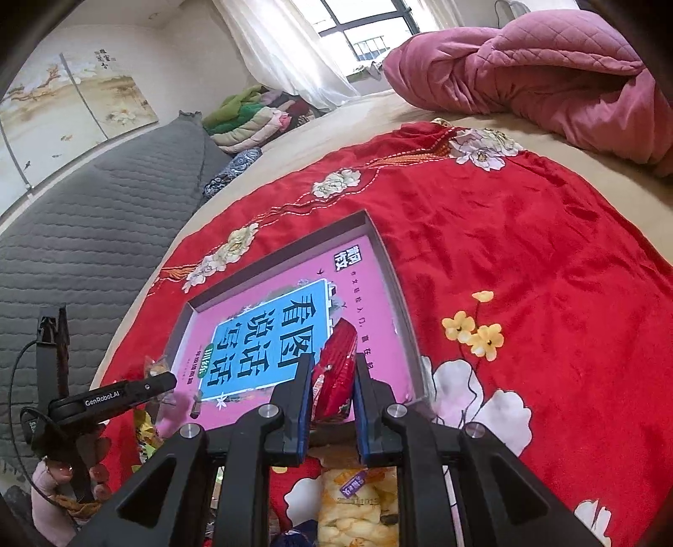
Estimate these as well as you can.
How far off is the red snack packet seen at (337,362) from whoever took this picture? A rough figure will do. Reply in plain English.
The red snack packet seen at (337,362) lies at roughly 10 centimeters from the camera.

Camera-to-pixel (417,216) range? A rough figure will do. Reply in plain English.
From where the picture was taken, pixel (417,216) is about 26 centimeters away.

Looking at this photo, is pixel (135,232) farther from the camera than pixel (354,381)? (Y/N)
Y

How much more distant from the viewpoint is pixel (172,282) than pixel (337,508)? A rough figure will do. Reply in plain English.
Along the optical axis, pixel (172,282) lies beyond pixel (337,508) by 42 centimeters.

camera to pixel (492,376) distance pls
A rough figure will do. Reply in plain English.
The distance from the camera to pixel (492,376) is 13 centimeters.

